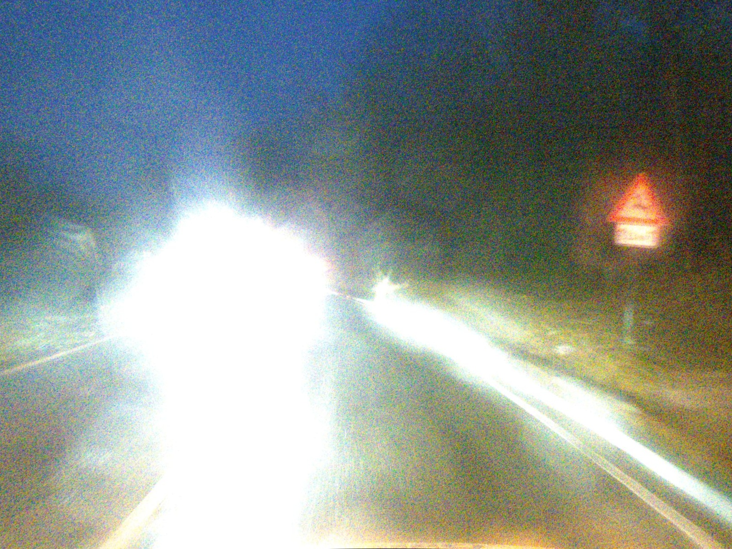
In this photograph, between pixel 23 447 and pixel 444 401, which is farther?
pixel 444 401

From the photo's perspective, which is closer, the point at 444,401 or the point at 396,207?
the point at 444,401

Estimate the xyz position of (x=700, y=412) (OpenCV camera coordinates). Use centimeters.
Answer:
(382, 150, 835)

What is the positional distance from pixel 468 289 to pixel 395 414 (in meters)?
18.8

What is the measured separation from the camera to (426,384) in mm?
10521

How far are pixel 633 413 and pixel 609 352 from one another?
11.5 feet

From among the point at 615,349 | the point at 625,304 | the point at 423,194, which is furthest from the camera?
the point at 423,194

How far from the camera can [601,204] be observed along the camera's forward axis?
36.7ft

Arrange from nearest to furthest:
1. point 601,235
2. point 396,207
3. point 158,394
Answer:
point 158,394
point 601,235
point 396,207

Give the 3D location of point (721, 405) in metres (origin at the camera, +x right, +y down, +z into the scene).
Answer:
(4.16, 1.46, 8.54)

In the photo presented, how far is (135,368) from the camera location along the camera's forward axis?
12046mm

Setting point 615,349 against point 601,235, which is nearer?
point 601,235

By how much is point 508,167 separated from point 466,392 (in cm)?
2231

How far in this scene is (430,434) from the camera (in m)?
7.19

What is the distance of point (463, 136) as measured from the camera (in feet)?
88.7

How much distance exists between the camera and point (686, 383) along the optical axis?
10411 millimetres

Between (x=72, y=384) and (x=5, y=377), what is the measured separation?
5.64 ft

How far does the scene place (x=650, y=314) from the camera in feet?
55.2

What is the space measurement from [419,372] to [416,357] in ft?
6.98

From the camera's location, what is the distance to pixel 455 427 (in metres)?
7.83

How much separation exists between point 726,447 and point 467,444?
2744 millimetres

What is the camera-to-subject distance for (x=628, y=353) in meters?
12.7

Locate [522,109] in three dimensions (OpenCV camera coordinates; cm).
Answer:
(550, -553, 2573)
